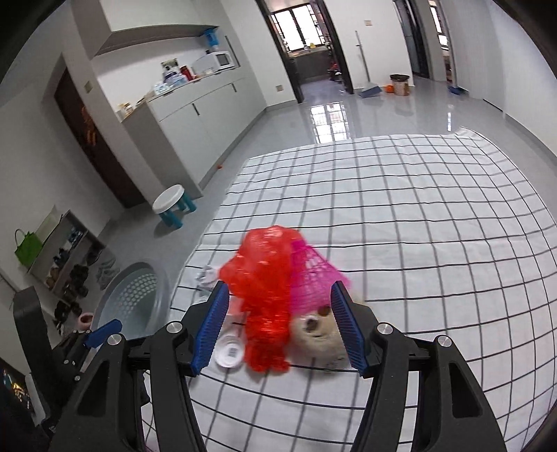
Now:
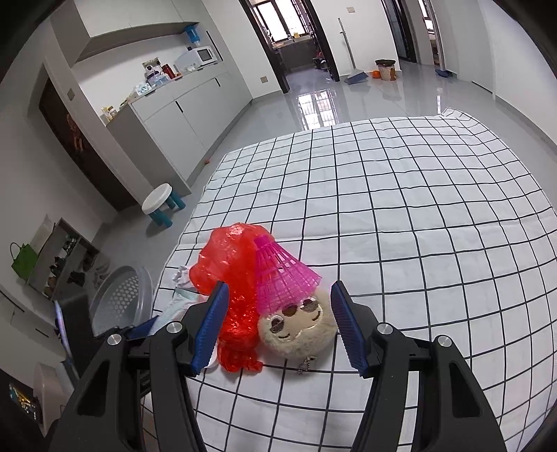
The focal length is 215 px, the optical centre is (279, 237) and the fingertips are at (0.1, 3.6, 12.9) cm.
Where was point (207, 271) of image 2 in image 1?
[244, 271]
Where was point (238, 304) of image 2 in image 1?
[272, 304]
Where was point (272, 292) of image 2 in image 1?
[307, 294]
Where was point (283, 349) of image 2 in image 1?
[317, 348]
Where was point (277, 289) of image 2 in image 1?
[312, 291]
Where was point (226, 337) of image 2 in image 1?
[258, 336]
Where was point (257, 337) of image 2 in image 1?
[288, 337]
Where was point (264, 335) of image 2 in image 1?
[298, 335]
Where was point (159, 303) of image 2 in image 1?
[178, 301]
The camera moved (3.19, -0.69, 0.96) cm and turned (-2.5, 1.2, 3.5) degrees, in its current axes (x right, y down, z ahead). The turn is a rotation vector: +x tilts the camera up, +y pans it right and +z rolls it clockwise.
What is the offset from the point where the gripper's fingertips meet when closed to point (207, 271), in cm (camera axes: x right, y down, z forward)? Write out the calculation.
Same point in image 1: (244, 271)
Lens distortion: too large to triangulate
Depth ≈ 19.4 cm
Right of the camera ≈ -6.8 cm
Down from the camera ≈ 3.3 cm
Offset = (right, down, depth) − fingertips = (-6.8, 3.3, 19.4) − (0.1, 3.6, 12.9) = (-6.9, -0.3, 6.5) cm
Would the fingertips close on that exact spot? no
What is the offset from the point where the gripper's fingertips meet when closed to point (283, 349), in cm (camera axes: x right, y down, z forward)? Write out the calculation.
Same point in image 1: (317, 348)
Lens distortion: too large to triangulate
Depth ≈ 16.3 cm
Right of the camera ≈ 0.3 cm
Down from the camera ≈ 9.5 cm
Offset = (right, down, depth) − fingertips = (0.3, 9.5, 16.3) − (0.1, 3.6, 12.9) = (0.2, 5.9, 3.4) cm
Would the fingertips close on that exact spot? no
